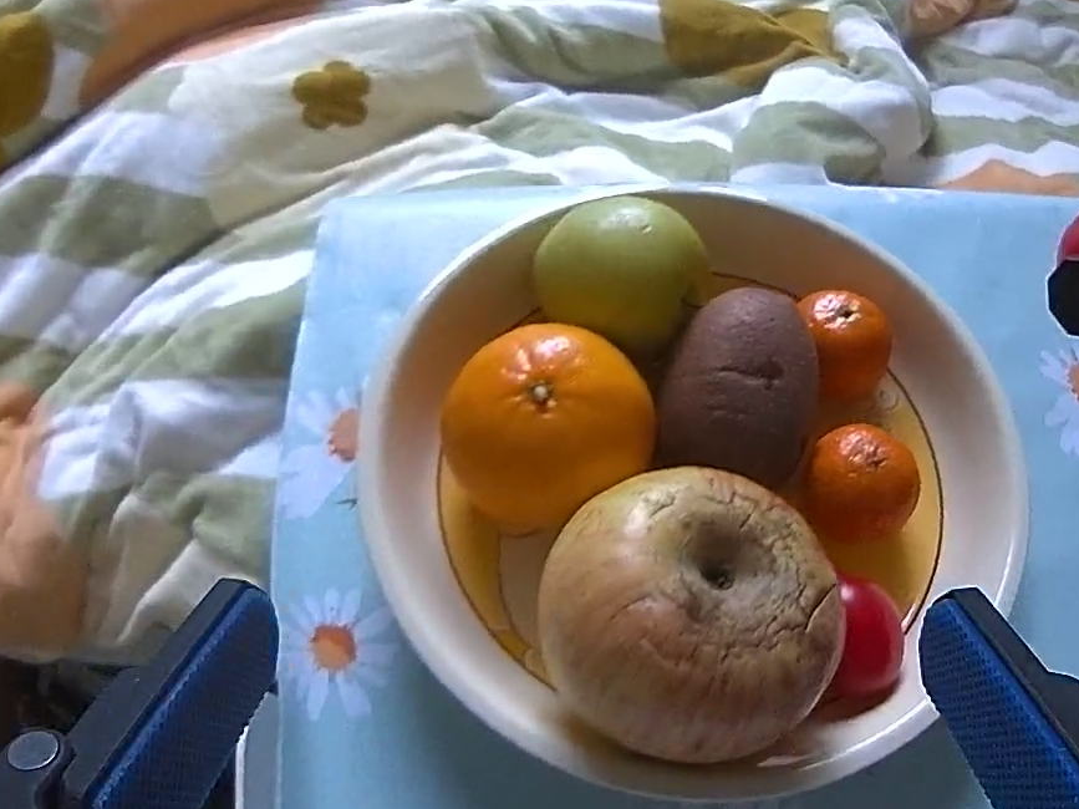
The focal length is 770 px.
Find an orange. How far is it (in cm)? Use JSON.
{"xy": [548, 413], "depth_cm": 19.4}
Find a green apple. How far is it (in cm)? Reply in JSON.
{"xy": [617, 268], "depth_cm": 22.7}
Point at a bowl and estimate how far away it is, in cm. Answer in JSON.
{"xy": [458, 583], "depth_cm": 21.2}
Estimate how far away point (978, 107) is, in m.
0.698
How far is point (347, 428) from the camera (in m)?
0.248
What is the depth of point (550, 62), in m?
0.640
